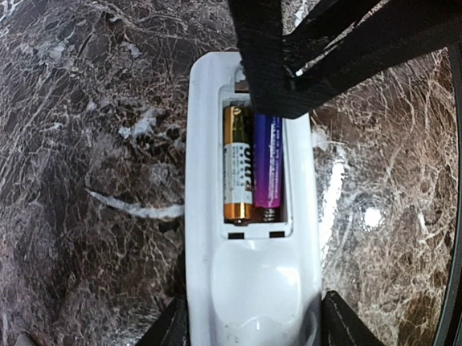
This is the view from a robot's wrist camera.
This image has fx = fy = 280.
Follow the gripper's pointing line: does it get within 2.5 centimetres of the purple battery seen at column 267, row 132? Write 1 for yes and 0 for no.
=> 0
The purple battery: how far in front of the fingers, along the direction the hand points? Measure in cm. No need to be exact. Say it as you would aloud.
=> three centimetres
